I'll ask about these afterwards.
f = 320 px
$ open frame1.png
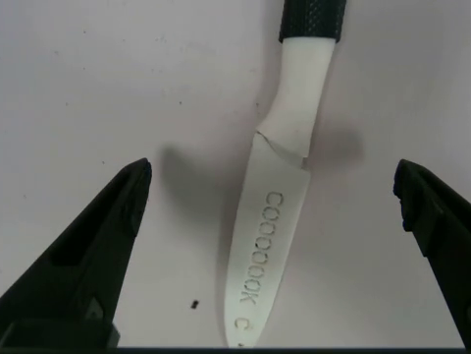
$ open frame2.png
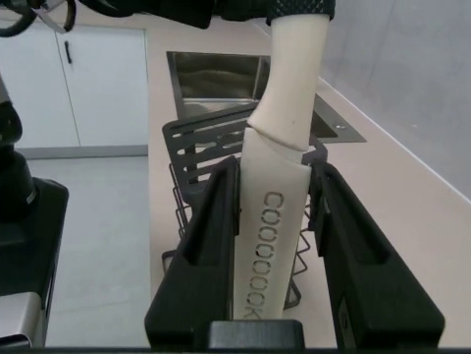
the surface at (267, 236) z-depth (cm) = 12.5
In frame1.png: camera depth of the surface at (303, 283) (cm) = 16.2
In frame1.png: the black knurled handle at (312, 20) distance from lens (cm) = 11.6
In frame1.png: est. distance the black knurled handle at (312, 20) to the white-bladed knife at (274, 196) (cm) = 7.4
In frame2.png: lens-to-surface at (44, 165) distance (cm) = 174.8
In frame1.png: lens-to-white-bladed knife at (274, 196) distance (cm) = 14.5
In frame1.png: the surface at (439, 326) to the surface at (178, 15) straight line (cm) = 20.5
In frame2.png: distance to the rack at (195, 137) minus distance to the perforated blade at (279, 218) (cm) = 16.4
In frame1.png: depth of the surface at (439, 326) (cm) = 17.0
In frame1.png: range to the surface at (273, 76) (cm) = 13.4
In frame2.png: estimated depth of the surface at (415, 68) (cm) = 71.7
